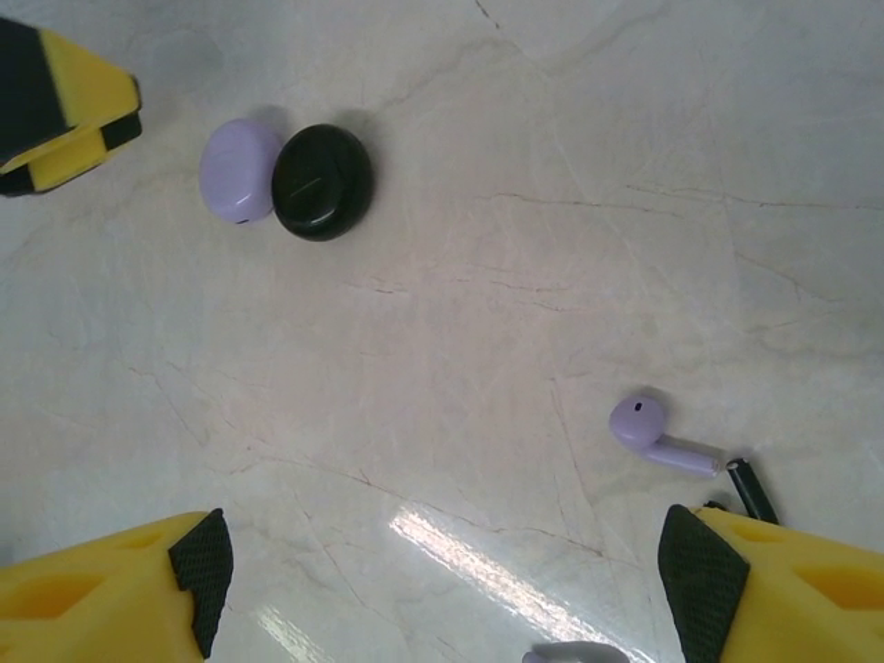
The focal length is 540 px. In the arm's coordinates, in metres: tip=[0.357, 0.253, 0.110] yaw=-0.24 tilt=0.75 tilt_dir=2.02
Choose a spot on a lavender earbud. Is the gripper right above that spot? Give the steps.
Lavender earbud: pixel (637, 421)
Going straight down, the gripper lands at: (596, 463)
Error right in the picture ≈ 0.015 m
Error up in the picture ≈ 0.014 m
Picture right, in the arm's axes = (cos(yaw), sin(yaw)) = (cos(-0.24), sin(-0.24)) = (0.971, -0.238)
Picture up, in the arm's axes = (-sin(yaw), cos(yaw)) = (0.238, 0.971)
Move = error right × picture right + error up × picture up = 0.015 × (0.971, -0.238) + 0.014 × (0.238, 0.971) = (0.018, 0.010) m
New position = tip + move = (0.357, 0.253) + (0.018, 0.010) = (0.375, 0.263) m
Length of the move = √(0.018² + 0.010²) = 0.021 m
Lined up (within 0.02 m)? 0.021 ≥ 0.02, so no
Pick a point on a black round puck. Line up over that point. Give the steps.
Black round puck: pixel (323, 180)
Going straight down, the gripper lands at: (596, 463)
Error right in the picture ≈ -0.100 m
Error up in the picture ≈ 0.109 m
Picture right, in the arm's axes = (cos(yaw), sin(yaw)) = (cos(-0.24), sin(-0.24)) = (0.971, -0.238)
Picture up, in the arm's axes = (-sin(yaw), cos(yaw)) = (0.238, 0.971)
Move = error right × picture right + error up × picture up = -0.100 × (0.971, -0.238) + 0.109 × (0.238, 0.971) = (-0.071, 0.130) m
New position = tip + move = (0.357, 0.253) + (-0.071, 0.130) = (0.286, 0.383) m
Length of the move = √((-0.071)² + 0.130²) = 0.148 m
Lined up before moving (within 0.02 m)? 0.148 ≥ 0.02, so no
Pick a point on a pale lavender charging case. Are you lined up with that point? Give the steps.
Pale lavender charging case: pixel (241, 152)
Going straight down, the gripper lands at: (596, 463)
Error right in the picture ≈ -0.152 m
Error up in the picture ≈ 0.135 m
Picture right, in the arm's axes = (cos(yaw), sin(yaw)) = (cos(-0.24), sin(-0.24)) = (0.971, -0.238)
Picture up, in the arm's axes = (-sin(yaw), cos(yaw)) = (0.238, 0.971)
Move = error right × picture right + error up × picture up = -0.152 × (0.971, -0.238) + 0.135 × (0.238, 0.971) = (-0.115, 0.167) m
New position = tip + move = (0.357, 0.253) + (-0.115, 0.167) = (0.242, 0.420) m
Length of the move = √((-0.115)² + 0.167²) = 0.203 m
Lined up (within 0.02 m)? 0.203 ≥ 0.02, so no
